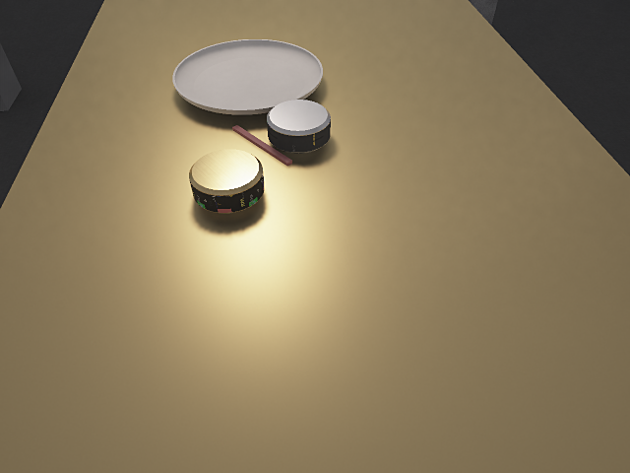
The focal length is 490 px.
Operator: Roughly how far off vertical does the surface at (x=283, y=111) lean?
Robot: 90 degrees
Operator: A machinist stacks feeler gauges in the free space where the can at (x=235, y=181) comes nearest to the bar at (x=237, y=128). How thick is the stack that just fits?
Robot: 42 millimeters
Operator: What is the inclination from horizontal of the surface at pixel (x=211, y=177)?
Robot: 0 degrees
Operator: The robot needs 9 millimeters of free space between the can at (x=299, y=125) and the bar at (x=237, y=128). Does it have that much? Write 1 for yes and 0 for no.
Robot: 0
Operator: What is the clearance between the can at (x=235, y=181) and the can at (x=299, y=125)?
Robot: 57 millimeters
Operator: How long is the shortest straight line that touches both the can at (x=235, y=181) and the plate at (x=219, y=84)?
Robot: 104 millimeters
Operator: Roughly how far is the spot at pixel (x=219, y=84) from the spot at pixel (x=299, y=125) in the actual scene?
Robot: 214 millimeters
